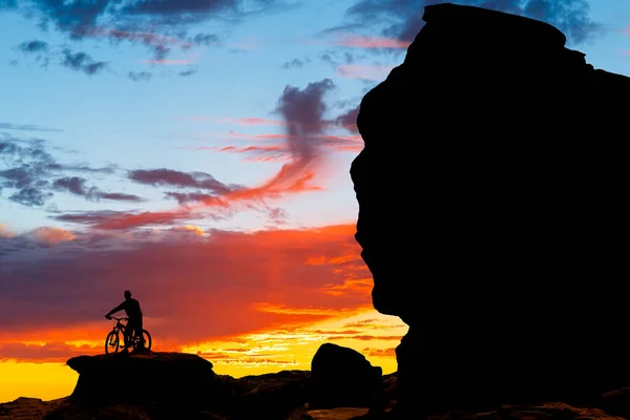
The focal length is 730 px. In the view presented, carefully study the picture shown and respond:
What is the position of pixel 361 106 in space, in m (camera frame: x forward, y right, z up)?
(33.12, 2.13, 4.72)

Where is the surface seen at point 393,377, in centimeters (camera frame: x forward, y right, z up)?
(3741, 403, -864)

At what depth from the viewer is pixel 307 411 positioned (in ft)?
111

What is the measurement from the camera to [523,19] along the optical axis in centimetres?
2906

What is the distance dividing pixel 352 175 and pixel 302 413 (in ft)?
36.7

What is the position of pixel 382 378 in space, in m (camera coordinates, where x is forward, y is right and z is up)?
(38.22, 3.57, -8.88)

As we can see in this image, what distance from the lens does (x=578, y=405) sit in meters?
22.1

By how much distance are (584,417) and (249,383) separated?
25592 mm

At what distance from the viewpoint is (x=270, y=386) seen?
38.1 meters

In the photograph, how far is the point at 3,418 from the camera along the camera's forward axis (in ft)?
120

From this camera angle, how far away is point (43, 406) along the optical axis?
127 ft

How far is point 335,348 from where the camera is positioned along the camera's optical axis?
119ft

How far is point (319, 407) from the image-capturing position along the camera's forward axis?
34969 mm

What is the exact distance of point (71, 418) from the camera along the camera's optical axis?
111 ft

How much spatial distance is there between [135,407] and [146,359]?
2.43 metres
